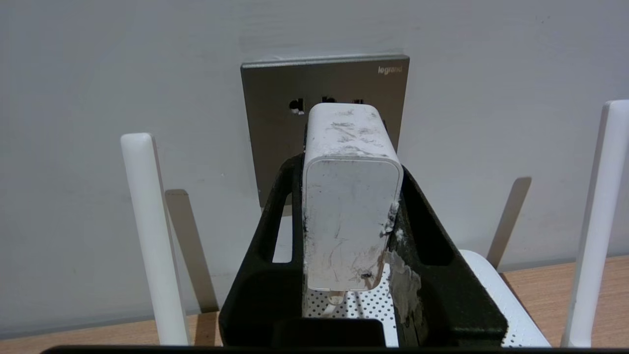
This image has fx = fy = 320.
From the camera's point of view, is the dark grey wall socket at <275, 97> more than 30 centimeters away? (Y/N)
N
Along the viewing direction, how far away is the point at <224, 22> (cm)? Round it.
16 centimeters
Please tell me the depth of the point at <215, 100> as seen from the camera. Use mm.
176 millimeters
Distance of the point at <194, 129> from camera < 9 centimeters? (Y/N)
N
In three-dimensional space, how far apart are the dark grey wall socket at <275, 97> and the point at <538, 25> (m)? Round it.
0.16 meters
